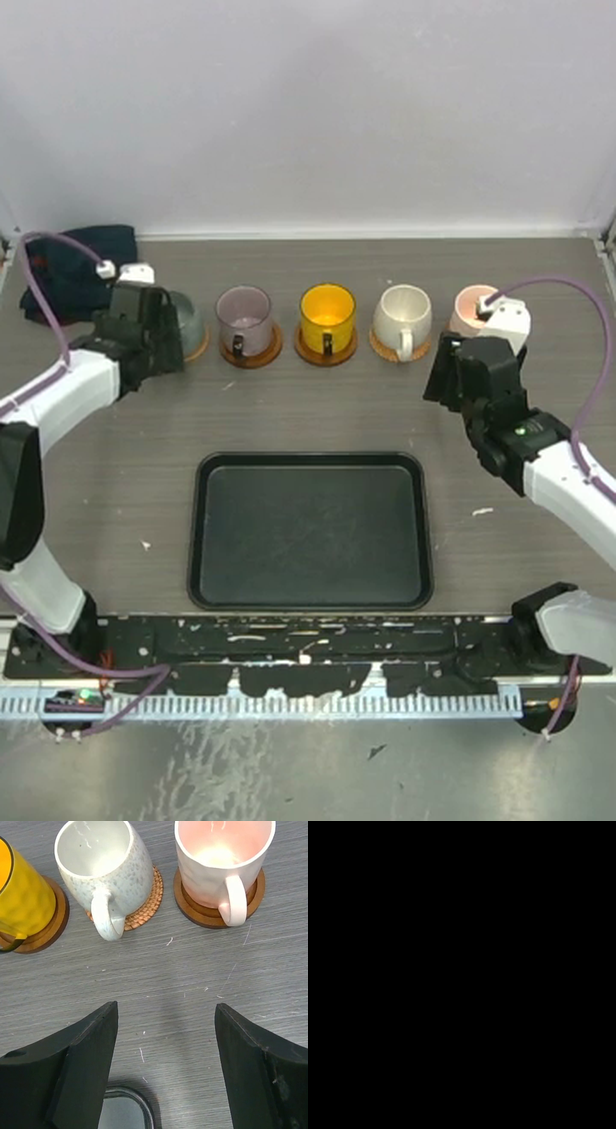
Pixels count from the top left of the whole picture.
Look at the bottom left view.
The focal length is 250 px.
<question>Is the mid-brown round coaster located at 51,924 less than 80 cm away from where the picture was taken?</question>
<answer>Yes.</answer>
